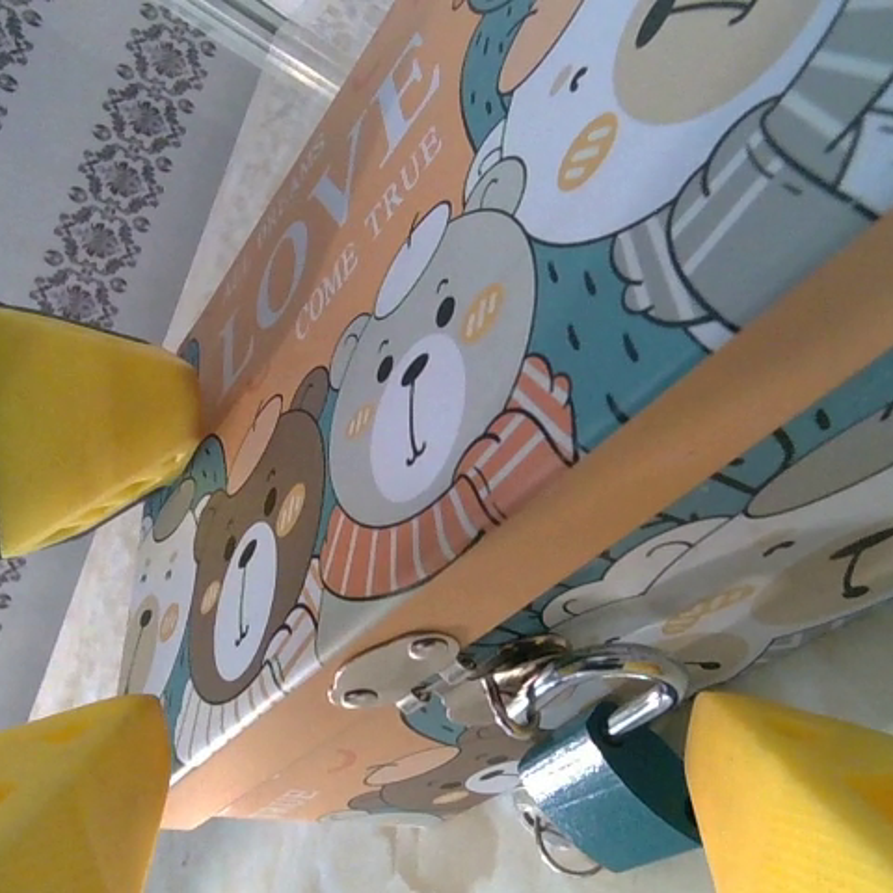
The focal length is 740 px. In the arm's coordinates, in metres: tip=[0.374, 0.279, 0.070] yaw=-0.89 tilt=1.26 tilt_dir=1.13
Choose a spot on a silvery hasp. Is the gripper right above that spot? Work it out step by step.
Silvery hasp: pixel (421, 687)
Spot straight below the gripper: (609, 761)
Offset right in the image ~ -0.006 m
Offset up in the image ~ 0.007 m
Image right, in the arm's axes = (cos(yaw), sin(yaw)) = (cos(-0.89), sin(-0.89)) = (0.629, -0.777)
Image up, in the arm's axes = (-sin(yaw), cos(yaw)) = (0.777, 0.629)
Move = offset right * image right + offset up * image up = -0.006 * (0.629, -0.777) + 0.007 * (0.777, 0.629) = (0.002, 0.009) m
Goal = tip + move = (0.374, 0.279) + (0.002, 0.009) = (0.376, 0.288) m
Distance to move = sqrt(0.002**2 + 0.009**2) = 0.009 m
Lined up (within 0.02 m)? 0.009 < 0.02, so yes
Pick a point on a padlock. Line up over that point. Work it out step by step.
Padlock: pixel (611, 799)
Spot straight below the gripper: (609, 761)
Offset right in the image ~ -0.002 m
Offset up in the image ~ -0.005 m
Image right, in the arm's axes = (cos(yaw), sin(yaw)) = (cos(-0.89), sin(-0.89)) = (0.629, -0.777)
Image up, in the arm's axes = (-sin(yaw), cos(yaw)) = (0.777, 0.629)
Move = offset right * image right + offset up * image up = -0.002 * (0.629, -0.777) + (-0.005) * (0.777, 0.629) = (-0.005, -0.002) m
Goal = tip + move = (0.374, 0.279) + (-0.005, -0.002) = (0.369, 0.277) m
Distance to move = sqrt((-0.005)**2 + (-0.002)**2) = 0.005 m
Lined up to begin with (within 0.02 m)? 0.005 < 0.02, so yes
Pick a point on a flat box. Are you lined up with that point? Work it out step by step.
Flat box: pixel (389, 244)
Spot straight below the gripper: (609, 761)
Offset right in the image ~ 0.013 m, after correcting for the viewing angle (in raw pixels, the point is left of the landing spot)
Offset up in the image ~ 0.068 m
Image right, in the arm's axes = (cos(yaw), sin(yaw)) = (cos(-0.89), sin(-0.89)) = (0.629, -0.777)
Image up, in the arm's axes = (-sin(yaw), cos(yaw)) = (0.777, 0.629)
Move = offset right * image right + offset up * image up = 0.013 * (0.629, -0.777) + 0.068 * (0.777, 0.629) = (0.061, 0.033) m
Goal = tip + move = (0.374, 0.279) + (0.061, 0.033) = (0.435, 0.312) m
Distance to move = sqrt(0.061**2 + 0.033**2) = 0.069 m
Lined up (within 0.02 m)? 0.069 >= 0.02, so no
